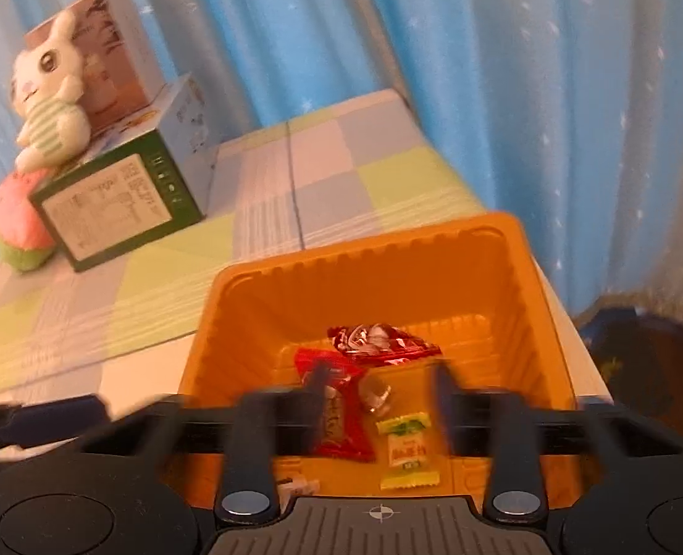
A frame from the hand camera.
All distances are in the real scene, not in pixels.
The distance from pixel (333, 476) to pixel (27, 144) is 21 inches.
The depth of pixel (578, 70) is 25 inches.
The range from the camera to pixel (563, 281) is 37 inches.
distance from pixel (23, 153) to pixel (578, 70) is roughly 32 inches
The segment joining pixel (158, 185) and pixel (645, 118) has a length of 32 inches.
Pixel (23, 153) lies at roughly 18 inches from the camera.
